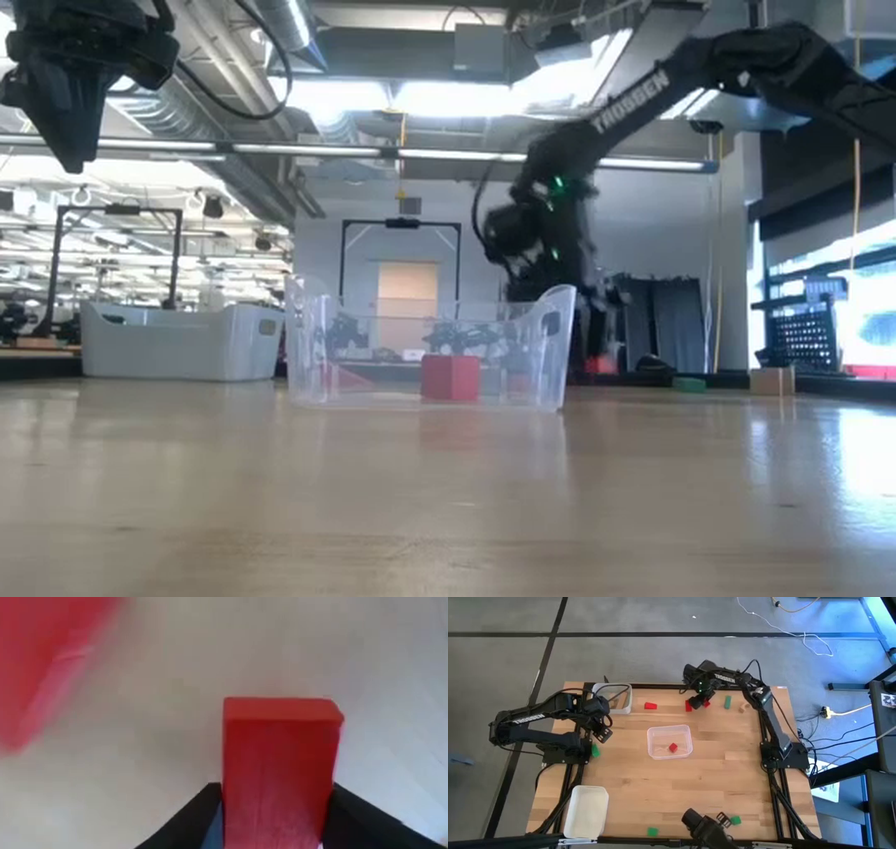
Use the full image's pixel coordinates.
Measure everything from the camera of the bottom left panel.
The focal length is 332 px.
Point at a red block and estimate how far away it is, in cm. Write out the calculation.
Pixel: (278, 758)
Endpoints: (221, 791), (330, 793)
Size in pixels = √((330 − 221)² + (793 − 791)²) = 109 px
Physical size ≈ 2.9 cm
Depth = focal length × physical size ÷ size in pixels = 332 × 2.9 ÷ 109 = 8.8 cm
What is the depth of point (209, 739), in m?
0.11
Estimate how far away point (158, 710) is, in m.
0.11
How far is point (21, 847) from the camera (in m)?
0.13
